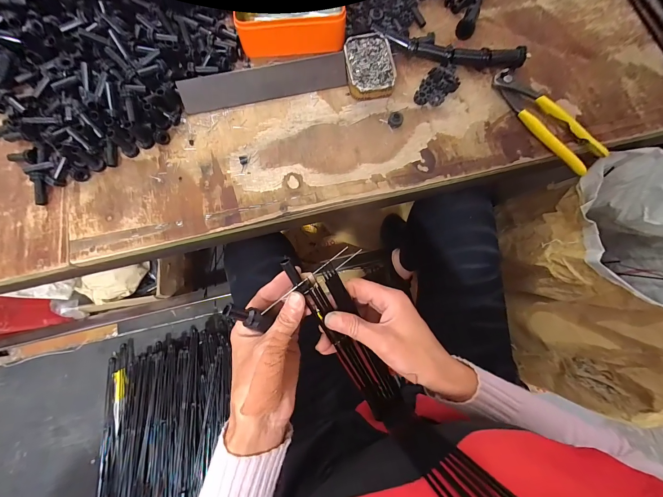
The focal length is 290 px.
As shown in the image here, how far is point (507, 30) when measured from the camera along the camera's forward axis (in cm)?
40.7

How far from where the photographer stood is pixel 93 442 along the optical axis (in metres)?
0.924

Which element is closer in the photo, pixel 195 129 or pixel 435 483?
pixel 435 483

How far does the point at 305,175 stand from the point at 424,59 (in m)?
0.234

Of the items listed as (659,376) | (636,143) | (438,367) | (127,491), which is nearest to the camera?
(438,367)

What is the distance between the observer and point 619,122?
14.44 inches

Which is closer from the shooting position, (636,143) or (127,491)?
(636,143)

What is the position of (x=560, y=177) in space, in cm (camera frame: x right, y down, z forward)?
(35.2, -10.9, 43.9)

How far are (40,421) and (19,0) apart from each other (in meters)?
1.191

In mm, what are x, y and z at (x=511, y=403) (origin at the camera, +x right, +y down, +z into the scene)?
(170, 146, 270)

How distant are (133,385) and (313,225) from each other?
79.5 cm

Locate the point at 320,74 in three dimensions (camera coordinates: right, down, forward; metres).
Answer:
(-0.015, -0.232, 0.381)

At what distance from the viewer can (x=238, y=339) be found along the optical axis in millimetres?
271

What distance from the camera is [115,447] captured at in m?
0.909

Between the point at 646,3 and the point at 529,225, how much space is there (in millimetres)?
335

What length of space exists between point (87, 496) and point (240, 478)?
43.08 inches

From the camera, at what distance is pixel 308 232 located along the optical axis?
1.079 meters

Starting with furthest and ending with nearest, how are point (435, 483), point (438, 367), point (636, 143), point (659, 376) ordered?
point (636, 143) → point (659, 376) → point (438, 367) → point (435, 483)

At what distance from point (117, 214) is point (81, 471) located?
106.7 centimetres

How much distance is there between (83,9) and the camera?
358 millimetres

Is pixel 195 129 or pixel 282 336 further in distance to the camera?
pixel 195 129

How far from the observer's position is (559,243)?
42.2 cm

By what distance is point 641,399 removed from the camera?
389mm
